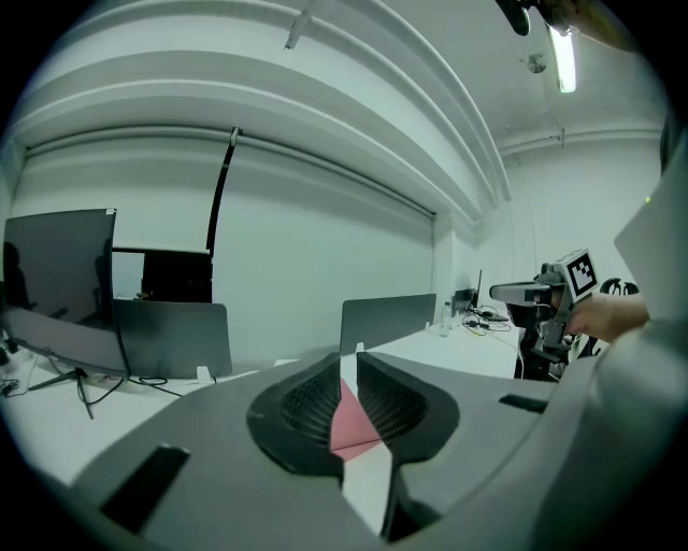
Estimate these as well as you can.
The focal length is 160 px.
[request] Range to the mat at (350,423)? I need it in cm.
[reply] About 30.6 centimetres.
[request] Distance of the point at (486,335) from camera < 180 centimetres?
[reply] Yep.
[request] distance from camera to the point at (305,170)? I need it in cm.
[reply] The camera is 81.7 centimetres from the point at (305,170).
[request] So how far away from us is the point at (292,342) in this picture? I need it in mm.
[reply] Looks like 798 millimetres.
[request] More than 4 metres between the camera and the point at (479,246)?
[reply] Nope.
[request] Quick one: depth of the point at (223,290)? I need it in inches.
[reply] Roughly 24.4 inches.
